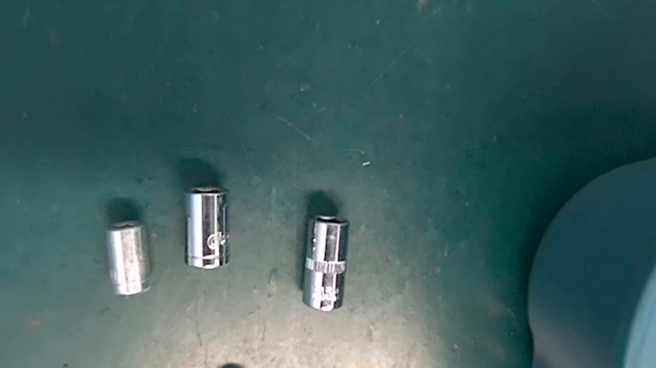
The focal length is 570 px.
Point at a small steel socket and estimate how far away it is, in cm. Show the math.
Position in the image: (127, 237)
Opposite edges: (125, 222), (131, 294)
Apparent size = √((131 − 125)² + (294 − 222)²) = 72 px
Real size ≈ 2.0 cm
Depth = focal length × real size ÷ apparent size = 570 × 2.0 ÷ 72 = 15.8 cm
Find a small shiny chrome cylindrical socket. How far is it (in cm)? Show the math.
Position in the image: (327, 230)
Opposite edges: (322, 310), (328, 217)
Apparent size = √((328 − 322)² + (310 − 217)²) = 93 px
Real size ≈ 2.7 cm
Depth = focal length × real size ÷ apparent size = 570 × 2.7 ÷ 93 = 16.5 cm
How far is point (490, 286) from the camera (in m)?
0.190
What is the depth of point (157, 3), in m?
0.165
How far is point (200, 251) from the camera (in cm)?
16.6
